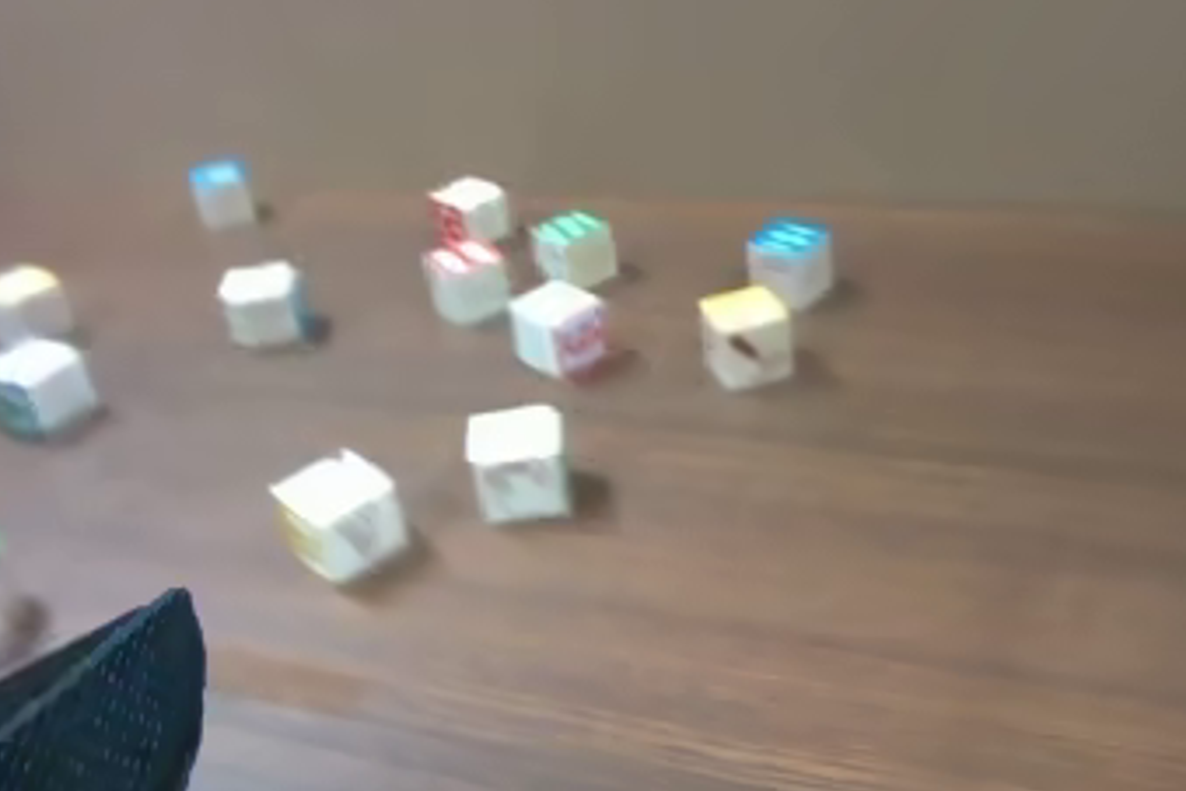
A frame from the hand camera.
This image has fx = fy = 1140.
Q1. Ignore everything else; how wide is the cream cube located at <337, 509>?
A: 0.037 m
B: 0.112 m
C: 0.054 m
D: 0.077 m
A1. A

